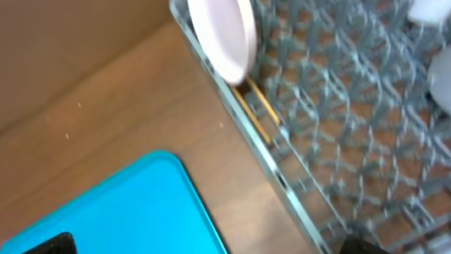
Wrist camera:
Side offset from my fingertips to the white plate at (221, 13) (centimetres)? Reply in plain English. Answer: The lateral move that lines the hand up with the white plate at (221, 13) is 1.9 centimetres to the right.
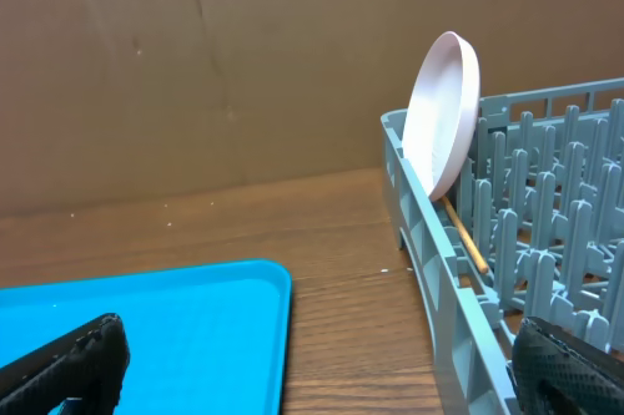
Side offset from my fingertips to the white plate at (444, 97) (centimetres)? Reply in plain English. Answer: The lateral move that lines the hand up with the white plate at (444, 97) is 14.0 centimetres to the right.
